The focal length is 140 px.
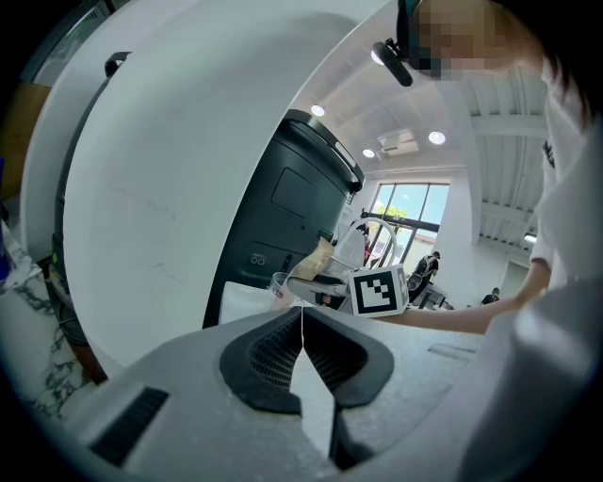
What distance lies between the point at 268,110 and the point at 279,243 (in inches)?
15.64

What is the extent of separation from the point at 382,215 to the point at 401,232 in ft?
3.868

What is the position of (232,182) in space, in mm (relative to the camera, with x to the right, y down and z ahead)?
(-165, -132, 304)

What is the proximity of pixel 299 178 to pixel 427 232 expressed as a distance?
5.878m

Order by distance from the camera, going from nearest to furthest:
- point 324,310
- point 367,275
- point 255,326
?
point 255,326 → point 324,310 → point 367,275

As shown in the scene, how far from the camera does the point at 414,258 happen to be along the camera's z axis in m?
4.409

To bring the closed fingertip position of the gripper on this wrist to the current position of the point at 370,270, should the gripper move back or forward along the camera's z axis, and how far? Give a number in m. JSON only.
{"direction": "forward", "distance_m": 0.066}

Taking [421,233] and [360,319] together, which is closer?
[360,319]

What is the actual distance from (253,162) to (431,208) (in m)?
6.280

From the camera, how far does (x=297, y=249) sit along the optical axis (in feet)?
1.770

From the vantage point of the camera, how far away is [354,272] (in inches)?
7.33

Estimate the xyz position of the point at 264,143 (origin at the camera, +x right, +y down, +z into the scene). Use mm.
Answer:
(-95, -237, 312)

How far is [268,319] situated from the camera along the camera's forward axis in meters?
0.086

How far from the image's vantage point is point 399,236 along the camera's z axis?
16.605 feet

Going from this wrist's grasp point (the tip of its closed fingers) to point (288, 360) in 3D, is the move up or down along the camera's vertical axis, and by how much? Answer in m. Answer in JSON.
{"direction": "down", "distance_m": 0.034}

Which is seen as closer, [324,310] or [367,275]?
[324,310]

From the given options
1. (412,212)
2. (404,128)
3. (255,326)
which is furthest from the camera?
(412,212)

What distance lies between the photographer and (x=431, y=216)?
162.00 inches

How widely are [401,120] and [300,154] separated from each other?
5.736 metres

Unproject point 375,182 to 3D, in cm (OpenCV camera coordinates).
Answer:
(358.7, -274.9, 629.2)

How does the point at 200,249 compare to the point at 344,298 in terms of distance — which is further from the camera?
the point at 200,249

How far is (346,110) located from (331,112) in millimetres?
619

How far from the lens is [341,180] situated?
0.573m

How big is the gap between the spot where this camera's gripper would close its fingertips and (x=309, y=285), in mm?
134

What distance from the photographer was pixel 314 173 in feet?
1.571

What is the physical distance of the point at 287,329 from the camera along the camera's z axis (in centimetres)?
8.7

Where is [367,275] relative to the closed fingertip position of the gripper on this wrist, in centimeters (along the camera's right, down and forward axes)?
(7.9, -0.4, 6.6)
